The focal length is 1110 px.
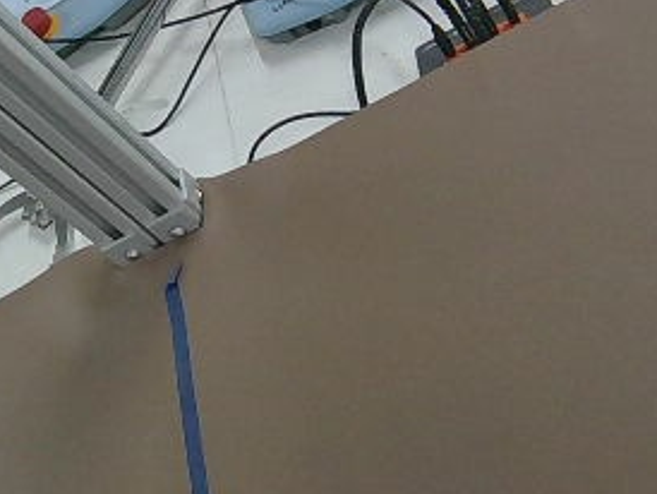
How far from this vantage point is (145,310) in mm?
649

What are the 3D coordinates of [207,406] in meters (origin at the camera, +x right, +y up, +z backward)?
(-0.065, -0.085, -0.594)

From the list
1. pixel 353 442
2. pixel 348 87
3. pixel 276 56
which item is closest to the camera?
pixel 353 442

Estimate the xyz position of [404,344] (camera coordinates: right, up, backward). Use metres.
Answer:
(0.036, -0.047, -0.557)

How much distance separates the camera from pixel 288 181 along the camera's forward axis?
0.644 metres

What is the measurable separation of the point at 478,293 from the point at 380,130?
0.413ft

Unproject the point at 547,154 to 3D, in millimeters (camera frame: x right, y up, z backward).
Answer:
(108, 46, -571)

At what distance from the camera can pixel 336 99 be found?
80.5cm

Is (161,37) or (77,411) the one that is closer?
(77,411)

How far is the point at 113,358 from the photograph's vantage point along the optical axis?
64.3 centimetres

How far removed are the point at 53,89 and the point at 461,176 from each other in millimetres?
215

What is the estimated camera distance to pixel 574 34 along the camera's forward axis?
59.8 cm

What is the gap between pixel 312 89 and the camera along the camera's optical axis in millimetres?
821

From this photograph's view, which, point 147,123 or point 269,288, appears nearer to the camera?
point 269,288

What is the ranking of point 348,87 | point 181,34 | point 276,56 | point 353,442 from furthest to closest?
point 181,34, point 276,56, point 348,87, point 353,442

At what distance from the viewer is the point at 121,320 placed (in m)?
0.654

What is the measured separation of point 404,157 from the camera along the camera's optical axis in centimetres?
61.3

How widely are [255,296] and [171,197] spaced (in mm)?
76

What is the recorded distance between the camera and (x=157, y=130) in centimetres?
88.6

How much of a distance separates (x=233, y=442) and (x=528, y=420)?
153 millimetres

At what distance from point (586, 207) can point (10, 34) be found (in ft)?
0.951

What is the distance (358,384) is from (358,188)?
117mm

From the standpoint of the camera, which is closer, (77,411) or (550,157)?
(550,157)
